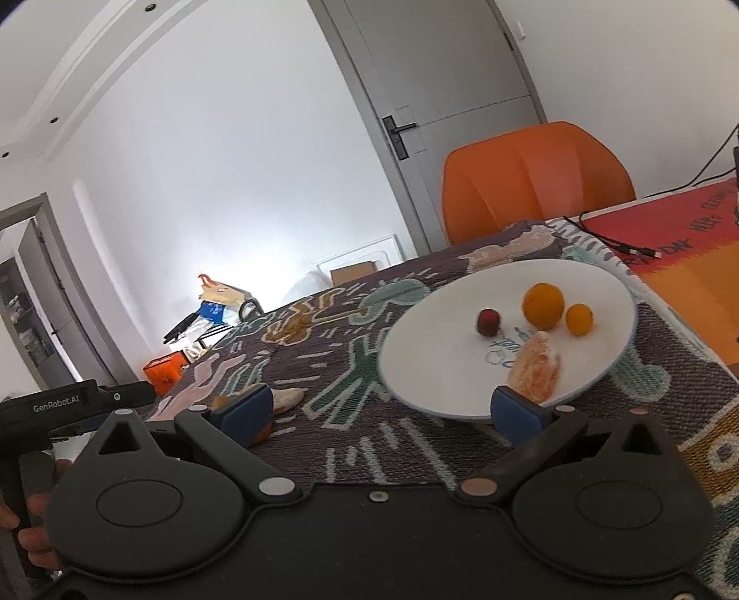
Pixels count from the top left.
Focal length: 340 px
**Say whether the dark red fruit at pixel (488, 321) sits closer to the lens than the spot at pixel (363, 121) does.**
Yes.

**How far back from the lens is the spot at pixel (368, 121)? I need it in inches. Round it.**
From the lens, the spot at pixel (368, 121) is about 61 in away.

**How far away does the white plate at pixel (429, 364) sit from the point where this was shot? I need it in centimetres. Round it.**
Relative to the camera, the white plate at pixel (429, 364) sits at a depth of 28 cm.

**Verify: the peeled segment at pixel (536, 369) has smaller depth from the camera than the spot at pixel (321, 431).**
Yes.

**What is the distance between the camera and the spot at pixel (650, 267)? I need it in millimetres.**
The camera is separated from the spot at pixel (650, 267) by 289 mm.

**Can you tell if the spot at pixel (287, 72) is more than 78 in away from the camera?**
No.

